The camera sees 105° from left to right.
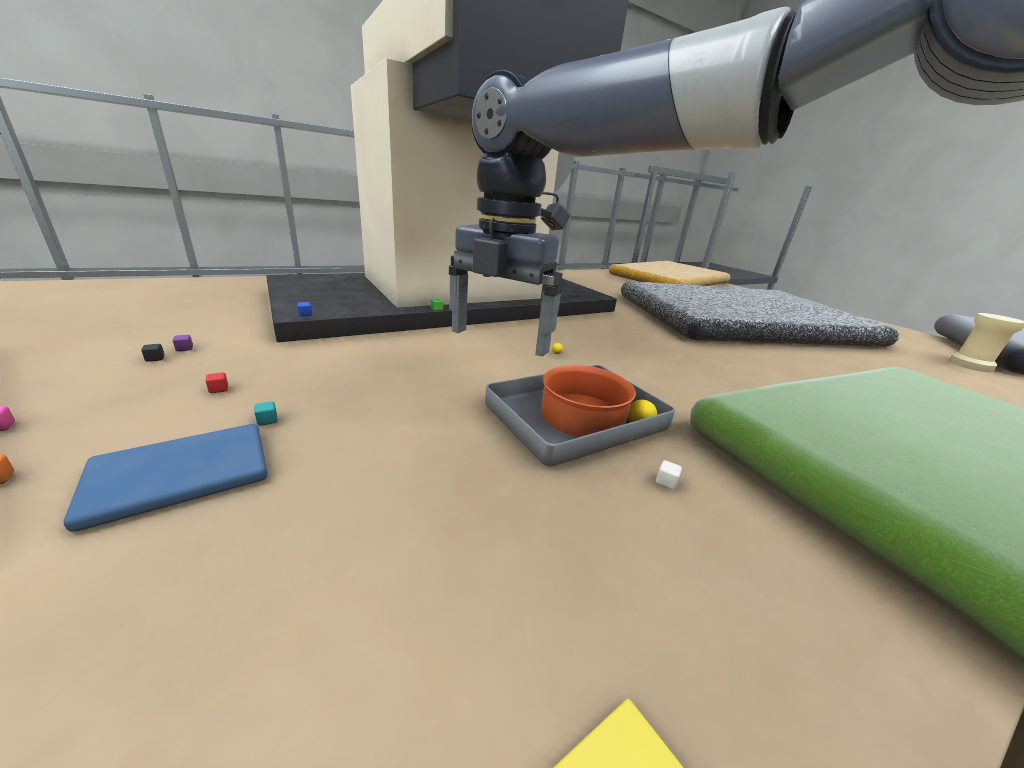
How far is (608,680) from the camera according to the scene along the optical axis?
0.774 feet

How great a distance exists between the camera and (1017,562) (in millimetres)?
272

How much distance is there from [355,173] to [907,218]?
12.459 feet

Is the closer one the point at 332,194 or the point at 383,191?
the point at 383,191

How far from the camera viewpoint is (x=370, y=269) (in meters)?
0.91

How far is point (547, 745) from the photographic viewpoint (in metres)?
0.20

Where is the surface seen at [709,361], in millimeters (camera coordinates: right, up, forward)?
(376, 43, 744)

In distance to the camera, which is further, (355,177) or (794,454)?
(355,177)

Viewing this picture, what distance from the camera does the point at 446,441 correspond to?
1.441 feet

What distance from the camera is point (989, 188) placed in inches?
95.50

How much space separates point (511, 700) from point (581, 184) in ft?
12.11

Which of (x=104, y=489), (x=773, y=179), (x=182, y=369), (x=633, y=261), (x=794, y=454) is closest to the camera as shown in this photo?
(x=104, y=489)

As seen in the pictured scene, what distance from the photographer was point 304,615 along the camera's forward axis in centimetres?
25.4

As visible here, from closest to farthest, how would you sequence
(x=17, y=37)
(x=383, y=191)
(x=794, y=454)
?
(x=794, y=454), (x=383, y=191), (x=17, y=37)

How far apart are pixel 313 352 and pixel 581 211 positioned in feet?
10.71

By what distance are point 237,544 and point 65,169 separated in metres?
2.71

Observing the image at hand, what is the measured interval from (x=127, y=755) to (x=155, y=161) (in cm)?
275.5

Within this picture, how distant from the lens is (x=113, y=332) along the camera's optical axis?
622 millimetres

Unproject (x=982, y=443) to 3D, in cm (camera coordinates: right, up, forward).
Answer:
(51.4, -6.5, 42.7)

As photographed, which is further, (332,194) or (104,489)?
(332,194)

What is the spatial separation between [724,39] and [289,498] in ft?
1.54

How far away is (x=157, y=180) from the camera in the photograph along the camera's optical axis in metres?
2.02

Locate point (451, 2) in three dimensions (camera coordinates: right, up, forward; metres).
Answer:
(-0.073, 0.460, 0.471)
